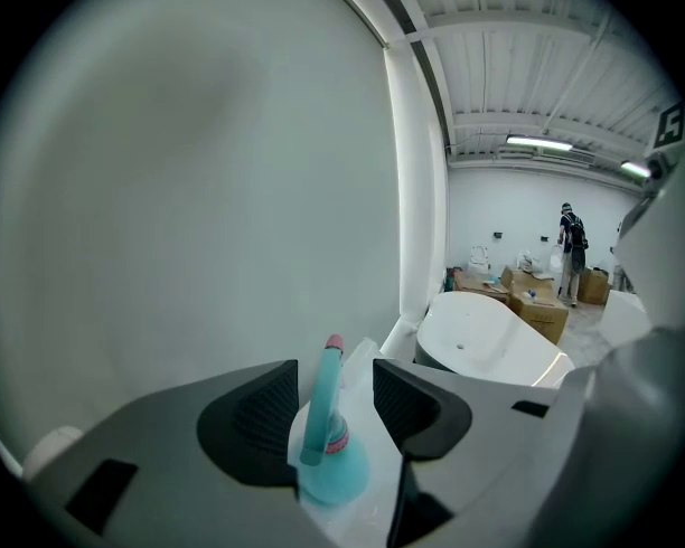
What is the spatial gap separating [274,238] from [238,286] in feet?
0.355

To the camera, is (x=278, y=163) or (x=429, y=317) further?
(x=429, y=317)

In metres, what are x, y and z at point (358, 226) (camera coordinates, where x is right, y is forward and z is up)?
(0.053, 0.544, 0.157)

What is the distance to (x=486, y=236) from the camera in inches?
111.62

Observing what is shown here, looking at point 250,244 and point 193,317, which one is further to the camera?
point 250,244

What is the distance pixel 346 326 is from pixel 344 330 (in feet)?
0.056

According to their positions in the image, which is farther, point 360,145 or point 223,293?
point 360,145

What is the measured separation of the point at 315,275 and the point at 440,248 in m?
1.726

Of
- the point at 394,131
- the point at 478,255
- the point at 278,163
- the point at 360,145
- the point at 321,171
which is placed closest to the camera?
the point at 278,163

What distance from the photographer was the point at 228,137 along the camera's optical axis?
0.194 m

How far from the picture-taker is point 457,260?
323.4cm

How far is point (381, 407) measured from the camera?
79 millimetres

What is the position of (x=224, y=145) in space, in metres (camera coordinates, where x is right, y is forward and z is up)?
(-0.182, 0.194, 0.199)

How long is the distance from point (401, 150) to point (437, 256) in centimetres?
125.6

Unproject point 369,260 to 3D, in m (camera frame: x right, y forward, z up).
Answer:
(0.105, 0.640, 0.054)

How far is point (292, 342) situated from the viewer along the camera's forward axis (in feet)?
1.179

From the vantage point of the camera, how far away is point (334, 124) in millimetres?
385

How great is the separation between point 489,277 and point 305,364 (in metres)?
2.158

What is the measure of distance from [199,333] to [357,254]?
468 millimetres

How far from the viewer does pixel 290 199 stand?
0.317 meters

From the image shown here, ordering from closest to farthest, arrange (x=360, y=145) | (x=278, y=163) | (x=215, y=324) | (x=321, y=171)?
(x=215, y=324), (x=278, y=163), (x=321, y=171), (x=360, y=145)

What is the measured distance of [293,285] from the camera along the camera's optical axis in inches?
13.77

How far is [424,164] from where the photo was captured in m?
0.788
